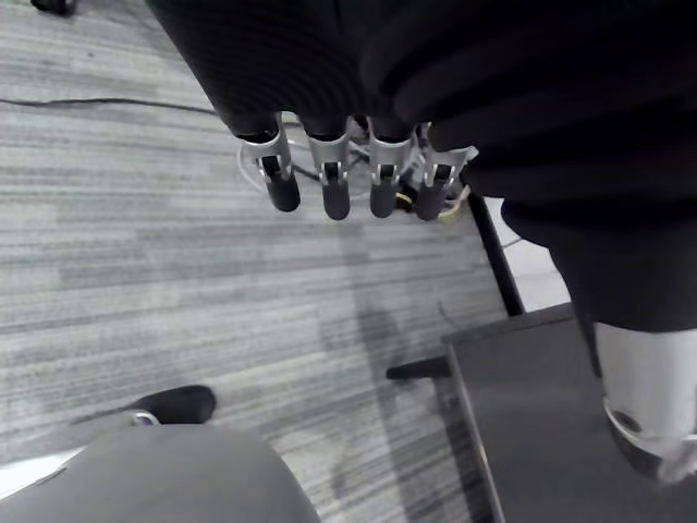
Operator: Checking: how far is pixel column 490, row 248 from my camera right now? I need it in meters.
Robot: 0.991
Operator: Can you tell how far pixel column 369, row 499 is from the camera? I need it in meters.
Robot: 0.618
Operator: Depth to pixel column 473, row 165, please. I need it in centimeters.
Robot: 7.8
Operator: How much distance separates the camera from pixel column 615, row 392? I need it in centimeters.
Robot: 10.5
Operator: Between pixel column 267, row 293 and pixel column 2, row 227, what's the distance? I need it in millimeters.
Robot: 415
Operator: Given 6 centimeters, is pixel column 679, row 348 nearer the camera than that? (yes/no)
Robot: no
